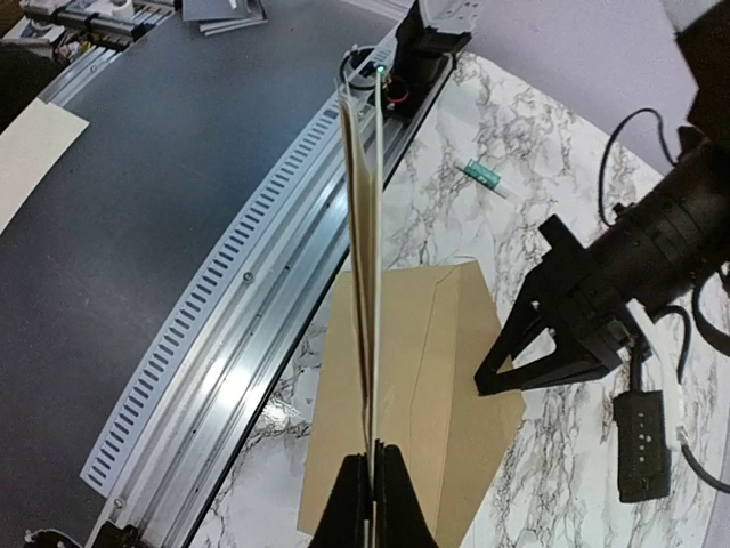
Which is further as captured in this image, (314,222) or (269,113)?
(269,113)

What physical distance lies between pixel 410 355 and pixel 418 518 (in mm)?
195

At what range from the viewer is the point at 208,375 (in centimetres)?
36.0

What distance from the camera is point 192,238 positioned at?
0.411 meters

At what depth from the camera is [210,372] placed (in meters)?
0.361

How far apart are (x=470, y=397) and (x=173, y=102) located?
520 mm

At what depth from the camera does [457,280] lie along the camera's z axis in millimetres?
271

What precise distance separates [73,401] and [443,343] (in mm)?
367

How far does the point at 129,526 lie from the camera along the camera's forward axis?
29.1 cm

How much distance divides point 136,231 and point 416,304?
32.7 cm

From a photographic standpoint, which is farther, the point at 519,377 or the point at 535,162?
the point at 535,162

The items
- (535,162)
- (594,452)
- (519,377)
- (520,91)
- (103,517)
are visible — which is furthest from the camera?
(520,91)

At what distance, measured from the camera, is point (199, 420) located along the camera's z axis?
1.119 feet

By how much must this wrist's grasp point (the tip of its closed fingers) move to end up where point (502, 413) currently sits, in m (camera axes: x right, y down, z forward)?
(0.088, 0.034, 0.123)

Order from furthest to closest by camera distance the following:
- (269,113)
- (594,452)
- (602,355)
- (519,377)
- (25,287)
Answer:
(269,113) → (594,452) → (25,287) → (519,377) → (602,355)

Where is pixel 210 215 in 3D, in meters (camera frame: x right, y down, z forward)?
(-0.165, -0.064, 0.424)

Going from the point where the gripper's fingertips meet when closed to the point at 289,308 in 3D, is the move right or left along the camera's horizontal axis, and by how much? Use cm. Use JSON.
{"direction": "left", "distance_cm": 6.9}

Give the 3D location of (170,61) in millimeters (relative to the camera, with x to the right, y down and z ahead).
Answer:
(-291, -331, 513)

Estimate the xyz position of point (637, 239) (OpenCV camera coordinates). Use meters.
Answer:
(0.143, -0.017, 0.164)

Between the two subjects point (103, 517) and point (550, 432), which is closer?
point (103, 517)

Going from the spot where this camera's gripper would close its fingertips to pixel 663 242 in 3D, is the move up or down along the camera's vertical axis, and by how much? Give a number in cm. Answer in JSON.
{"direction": "up", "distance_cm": 6.6}

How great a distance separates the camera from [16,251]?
0.365 metres

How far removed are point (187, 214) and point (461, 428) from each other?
0.362 m

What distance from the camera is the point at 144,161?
43.8 centimetres

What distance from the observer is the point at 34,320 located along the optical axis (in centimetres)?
34.2

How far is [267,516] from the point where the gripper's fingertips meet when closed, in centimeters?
29.6

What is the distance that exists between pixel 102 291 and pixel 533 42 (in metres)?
0.781
